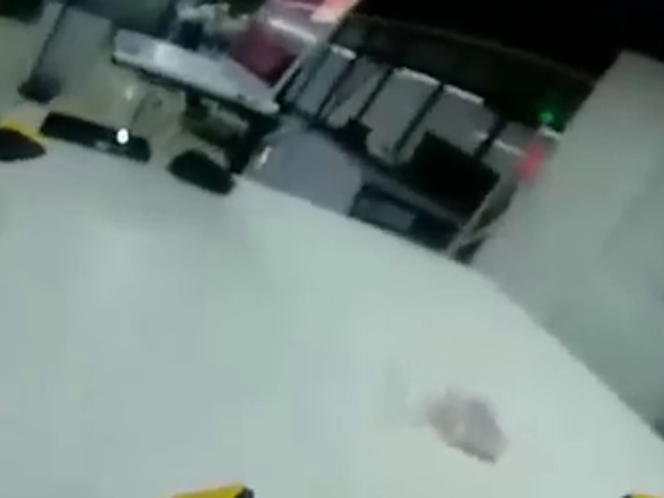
Input: Using depth, how far is the spot at (462, 424) from pixel (343, 463) (m)? Reply in plain English.
Output: The segment joining the spot at (462, 424) and pixel (343, 463) has a length of 0.142 m.
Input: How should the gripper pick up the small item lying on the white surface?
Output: Gently, from above.
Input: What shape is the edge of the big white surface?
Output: Its far edge looks gently curved.
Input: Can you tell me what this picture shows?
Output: It is a blurry, tilted view of a large white surface with a small pinkish-brown item on it, with a cluttered room behind and bits of yellow and black at the edges.
